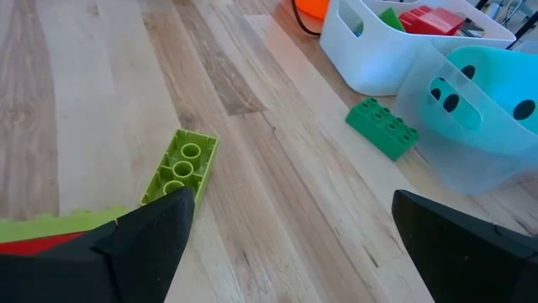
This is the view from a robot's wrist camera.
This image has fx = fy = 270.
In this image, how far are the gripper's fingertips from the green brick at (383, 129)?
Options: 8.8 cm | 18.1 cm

18.1 cm

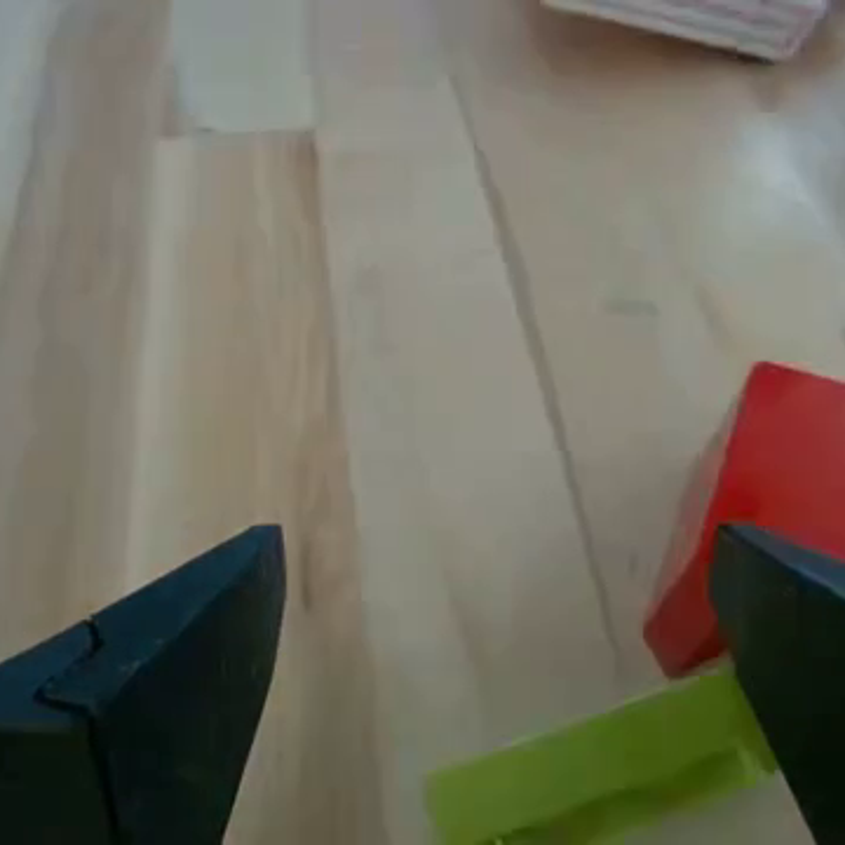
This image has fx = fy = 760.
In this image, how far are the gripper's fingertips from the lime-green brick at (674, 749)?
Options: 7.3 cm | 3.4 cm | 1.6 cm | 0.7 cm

3.4 cm

